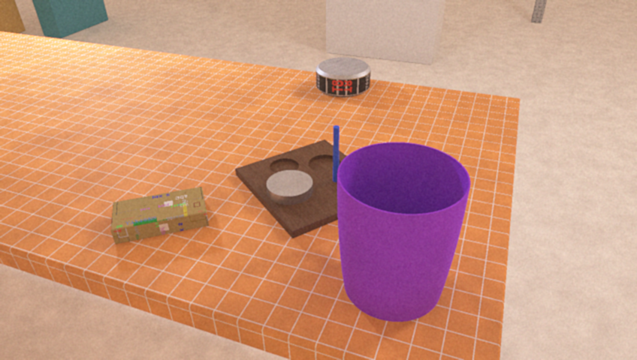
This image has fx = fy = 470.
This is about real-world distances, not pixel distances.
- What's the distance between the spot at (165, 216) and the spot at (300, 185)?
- 137 mm.
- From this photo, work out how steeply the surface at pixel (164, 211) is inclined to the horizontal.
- 0°.
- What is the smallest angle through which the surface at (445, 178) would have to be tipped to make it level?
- 89°.
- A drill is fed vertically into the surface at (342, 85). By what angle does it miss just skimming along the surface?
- 0°.
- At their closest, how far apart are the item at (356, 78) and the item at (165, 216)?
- 294 mm.
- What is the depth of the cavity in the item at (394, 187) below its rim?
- 110 mm.
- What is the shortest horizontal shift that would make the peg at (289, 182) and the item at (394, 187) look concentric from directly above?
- 156 mm.
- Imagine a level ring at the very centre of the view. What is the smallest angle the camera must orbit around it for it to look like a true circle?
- 56°.
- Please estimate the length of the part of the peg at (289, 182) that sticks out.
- 11 mm.
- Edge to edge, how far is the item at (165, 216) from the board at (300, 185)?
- 48 mm.
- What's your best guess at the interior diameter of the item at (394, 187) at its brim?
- 92 mm.
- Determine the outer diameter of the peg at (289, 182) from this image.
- 49 mm.
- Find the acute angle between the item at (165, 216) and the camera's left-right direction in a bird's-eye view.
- 17°.
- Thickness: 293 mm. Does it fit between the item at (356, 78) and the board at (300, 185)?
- No.
